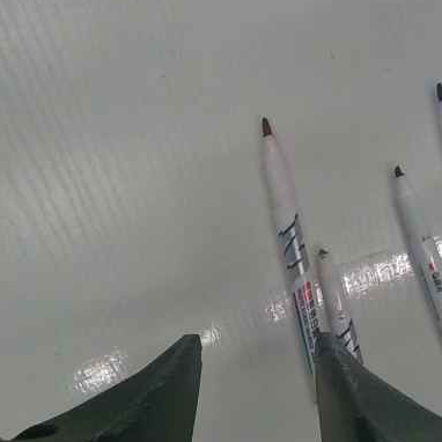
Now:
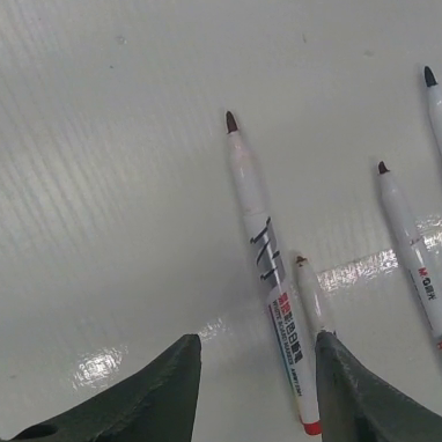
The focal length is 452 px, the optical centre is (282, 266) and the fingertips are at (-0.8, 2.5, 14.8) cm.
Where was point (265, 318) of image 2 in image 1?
[289, 305]
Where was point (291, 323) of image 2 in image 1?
[312, 310]
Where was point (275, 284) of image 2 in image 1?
[300, 274]
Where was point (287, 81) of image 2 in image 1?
[316, 92]
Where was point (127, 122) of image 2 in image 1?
[173, 124]
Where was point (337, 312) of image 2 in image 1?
[353, 302]
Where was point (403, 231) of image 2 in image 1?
[415, 229]
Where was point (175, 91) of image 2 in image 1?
[217, 99]
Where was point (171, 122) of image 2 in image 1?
[212, 125]
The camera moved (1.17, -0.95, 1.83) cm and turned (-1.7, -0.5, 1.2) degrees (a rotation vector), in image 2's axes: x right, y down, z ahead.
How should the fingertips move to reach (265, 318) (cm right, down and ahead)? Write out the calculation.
Same point in image 1: (289, 305)
Lens distortion: small
Without the rotation = (289, 305) rotated by (1.7, 0.5, -1.2) degrees = (294, 291)
Parallax in x = 294 - 265 = 29 px
Pixels from centre = 294 - 282 = 12 px
Depth = (focal length * move right - pixels from centre * move ahead) / parallax = (452 * 1.17 - 12 * 1.83) / 29 = (528.84 - 21.96) / 29 = 506.88 / 29 = 17.5 cm
Right of the camera = (x - centre x) * depth / focal length = (265 - 282) * 17.5 / 452 = -0.7 cm
Down from the camera = (y - centre y) * depth / focal length = (318 - 266) * 17.5 / 452 = 2.0 cm
Offset = (right, down, depth) - fingertips = (-0.7, 2.0, 17.5) - (-0.8, 2.5, 14.8) = (0.1, -0.5, 2.7) cm
Would closing now pinch that exact spot? no
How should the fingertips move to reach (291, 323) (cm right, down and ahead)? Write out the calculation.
Same point in image 1: (312, 310)
Lens distortion: small
Without the rotation = (312, 310) rotated by (1.7, 0.5, -1.2) degrees = (317, 296)
Parallax in y = 296 - 323 = -27 px
Pixels from centre = 296 - 266 = 30 px
Depth = (focal length * move down - pixels from centre * move ahead) / parallax = (452 * (-0.95) - 30 * 1.83) / (-27) = (-429.4 - 54.9) / (-27) = -484.3 / (-27) = 17.9 cm
Right of the camera = (x - centre x) * depth / focal length = (291 - 282) * 17.9 / 452 = 0.4 cm
Down from the camera = (y - centre y) * depth / focal length = (323 - 266) * 17.9 / 452 = 2.3 cm
Offset = (right, down, depth) - fingertips = (0.4, 2.3, 17.9) - (-0.8, 2.5, 14.8) = (1.2, -0.2, 3.1) cm
Would closing now pinch that exact spot? no
